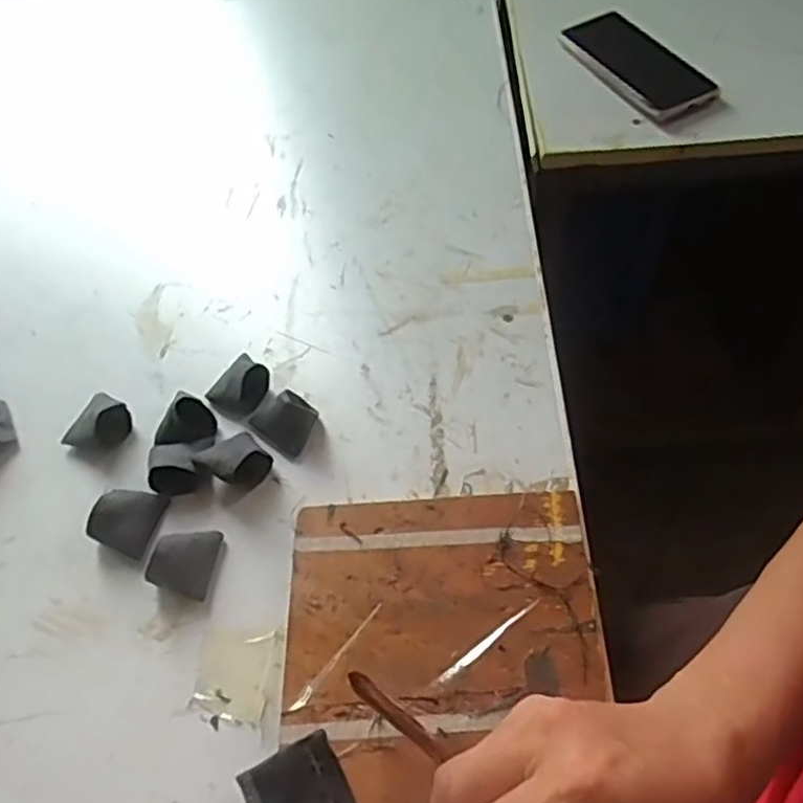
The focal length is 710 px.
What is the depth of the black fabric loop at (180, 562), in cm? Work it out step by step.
Edge pixels: (215, 530), (188, 600)
True span ≈ 4.5 cm
Span in the image = sqrt((215 - 188)^2 + (600 - 530)^2) = 75 px
Distance from the camera = focal length * true span / span in the image = 710 * 4.5 / 75 = 42.6 cm
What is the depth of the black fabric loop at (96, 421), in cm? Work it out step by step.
Edge pixels: (117, 399), (77, 449)
True span ≈ 4.4 cm
Span in the image = sqrt((117 - 77)^2 + (449 - 399)^2) = 64 px
Distance from the camera = focal length * true span / span in the image = 710 * 4.4 / 64 = 48.8 cm
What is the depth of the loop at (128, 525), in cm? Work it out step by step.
Edge pixels: (150, 492), (120, 556)
True span ≈ 4.5 cm
Span in the image = sqrt((150 - 120)^2 + (556 - 492)^2) = 71 px
Distance from the camera = focal length * true span / span in the image = 710 * 4.5 / 71 = 45.0 cm
